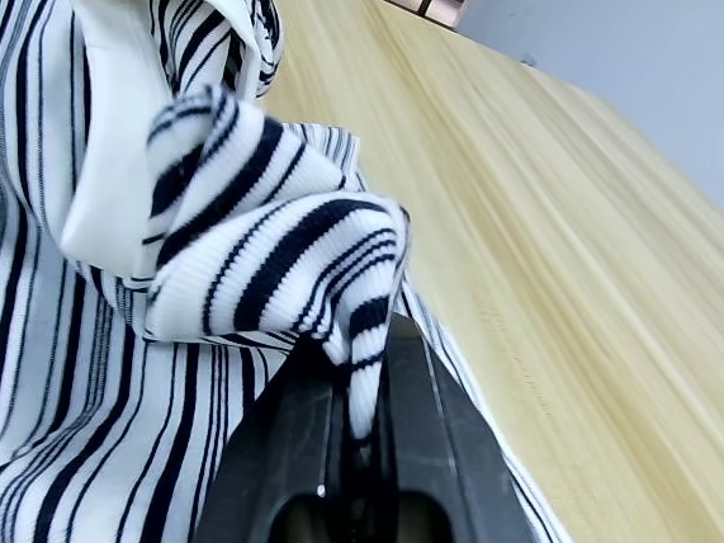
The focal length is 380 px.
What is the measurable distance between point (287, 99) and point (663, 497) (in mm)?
362

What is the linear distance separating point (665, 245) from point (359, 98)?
38.2 cm

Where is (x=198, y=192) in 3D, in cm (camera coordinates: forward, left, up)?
(6.3, 2.6, 1.3)

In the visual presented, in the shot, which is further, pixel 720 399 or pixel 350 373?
pixel 720 399

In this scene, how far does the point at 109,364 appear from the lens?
0.129m

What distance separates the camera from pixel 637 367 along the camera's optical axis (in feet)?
0.862

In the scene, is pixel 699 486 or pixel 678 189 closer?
pixel 699 486

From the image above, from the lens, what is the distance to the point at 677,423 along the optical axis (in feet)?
0.780

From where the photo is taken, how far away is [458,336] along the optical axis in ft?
0.699

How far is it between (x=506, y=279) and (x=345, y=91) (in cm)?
23.3

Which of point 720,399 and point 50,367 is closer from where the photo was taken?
point 50,367

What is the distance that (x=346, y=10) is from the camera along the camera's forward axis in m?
0.536

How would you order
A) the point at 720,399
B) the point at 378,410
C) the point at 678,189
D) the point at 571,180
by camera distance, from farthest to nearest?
1. the point at 678,189
2. the point at 571,180
3. the point at 720,399
4. the point at 378,410

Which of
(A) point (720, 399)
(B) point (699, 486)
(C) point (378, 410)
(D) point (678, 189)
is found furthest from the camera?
(D) point (678, 189)

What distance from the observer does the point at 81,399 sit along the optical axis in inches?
4.73

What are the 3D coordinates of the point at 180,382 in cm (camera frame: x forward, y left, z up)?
(13.2, 6.3, -3.8)

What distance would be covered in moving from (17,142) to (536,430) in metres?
0.235

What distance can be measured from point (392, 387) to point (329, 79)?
37.7 centimetres

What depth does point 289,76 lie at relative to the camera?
0.349 m

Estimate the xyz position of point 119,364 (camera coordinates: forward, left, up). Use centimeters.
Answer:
(13.0, 8.2, -3.2)

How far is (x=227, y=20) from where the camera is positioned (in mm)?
112

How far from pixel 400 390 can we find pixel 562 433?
182 millimetres

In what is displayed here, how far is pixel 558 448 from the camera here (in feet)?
0.619
